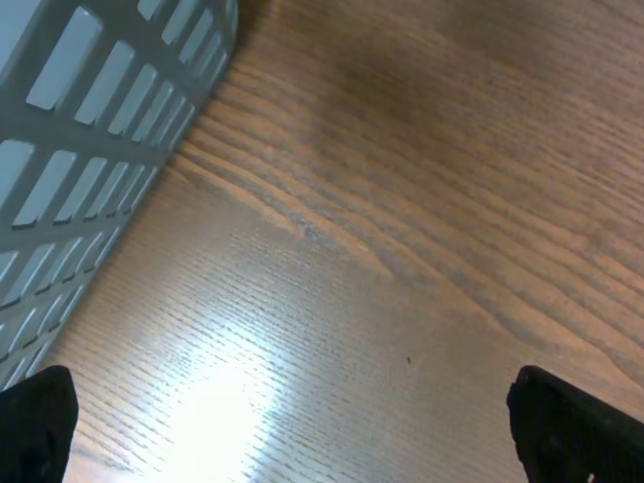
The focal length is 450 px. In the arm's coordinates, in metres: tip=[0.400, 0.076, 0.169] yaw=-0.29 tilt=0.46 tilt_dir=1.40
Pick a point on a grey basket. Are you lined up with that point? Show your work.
Grey basket: pixel (28, 87)
Where the gripper would land: (303, 289)
Error right in the image: about -0.062 m
Error up in the image: about 0.067 m
Image right, in the arm's axes = (cos(yaw), sin(yaw)) = (cos(-0.29), sin(-0.29)) = (0.958, -0.286)
Image up, in the arm's axes = (-sin(yaw), cos(yaw)) = (0.286, 0.958)
Move = error right * image right + error up * image up = -0.062 * (0.958, -0.286) + 0.067 * (0.286, 0.958) = (-0.040, 0.082) m
Goal = tip + move = (0.400, 0.076) + (-0.040, 0.082) = (0.360, 0.158) m
Length of the move = sqrt((-0.040)^2 + 0.082^2) = 0.091 m
Lined up (within 0.02 m)? 0.091 >= 0.02, so no
